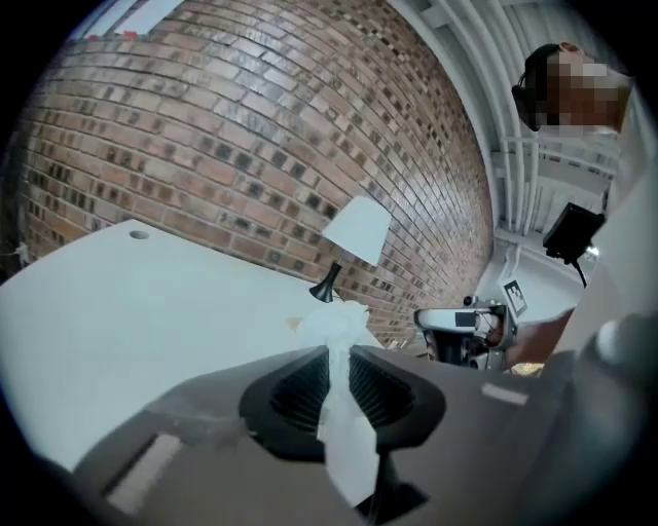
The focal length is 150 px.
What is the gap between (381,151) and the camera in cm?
55.2

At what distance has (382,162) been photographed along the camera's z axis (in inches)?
22.68

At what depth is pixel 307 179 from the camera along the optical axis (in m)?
0.484

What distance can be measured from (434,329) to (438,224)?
1026 millimetres

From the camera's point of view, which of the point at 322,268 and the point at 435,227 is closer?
the point at 322,268

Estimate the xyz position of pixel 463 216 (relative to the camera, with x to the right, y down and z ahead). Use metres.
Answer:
(1.101, -0.440, 1.070)

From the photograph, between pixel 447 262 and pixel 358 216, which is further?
pixel 447 262

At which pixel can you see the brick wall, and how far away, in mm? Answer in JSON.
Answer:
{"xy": [258, 134], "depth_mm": 357}

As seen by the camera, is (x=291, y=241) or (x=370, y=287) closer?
(x=291, y=241)

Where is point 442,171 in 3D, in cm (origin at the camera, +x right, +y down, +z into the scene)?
(67.1, -59.9, 75.7)

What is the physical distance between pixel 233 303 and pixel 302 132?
0.542 metres

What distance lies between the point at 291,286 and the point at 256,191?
329 millimetres

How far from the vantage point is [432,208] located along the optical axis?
0.834 meters

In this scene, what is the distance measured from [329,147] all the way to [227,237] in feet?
1.520

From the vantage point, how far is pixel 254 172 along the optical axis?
403 millimetres

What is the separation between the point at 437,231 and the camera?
0.951 metres

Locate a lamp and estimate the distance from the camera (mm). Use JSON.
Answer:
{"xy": [356, 240], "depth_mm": 432}

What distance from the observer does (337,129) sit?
447 millimetres

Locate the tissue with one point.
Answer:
(339, 390)

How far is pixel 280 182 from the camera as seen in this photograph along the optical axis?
45.1cm
